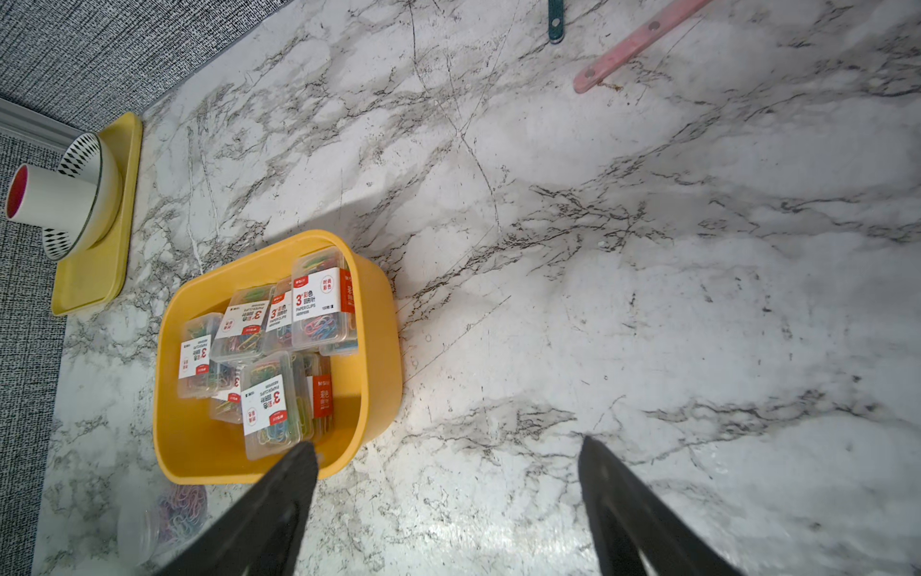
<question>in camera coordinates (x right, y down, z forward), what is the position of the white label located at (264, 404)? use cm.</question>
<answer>(-14.8, 9.4, 25.9)</answer>
